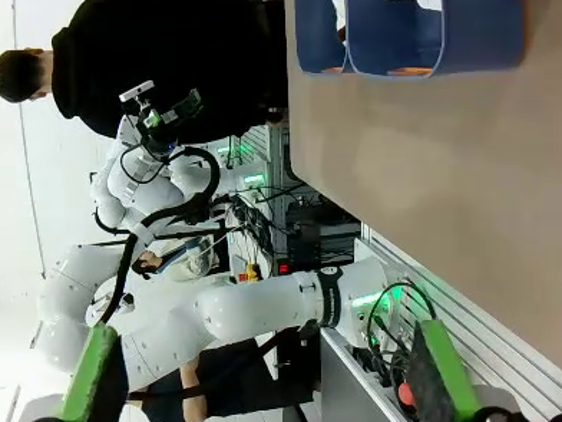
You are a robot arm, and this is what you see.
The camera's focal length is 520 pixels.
How much distance lies between the surface at <2, 135> and the surface at <350, 98>, point to point, in centimetres? Tell me briefly.
=> About 449.6 centimeters.
In terms of depth, which comes first from the camera: the surface at <326, 389> or the surface at <2, 135>? Answer in a sentence.
=> I'd say the surface at <326, 389>.
At what distance from the camera does the surface at <526, 23> appear, in centimetres? Answer in a sentence.
=> It's 40.1 centimeters away.
Work out how far the surface at <376, 5> is from the surface at <240, 227>. In centimetres, please. Tell me briefly.
=> About 214.4 centimeters apart.
Tell me the distance between the camera and the surface at <350, 98>. In centimetres, please. Tell me briefly.
=> Roughly 81.3 centimeters.
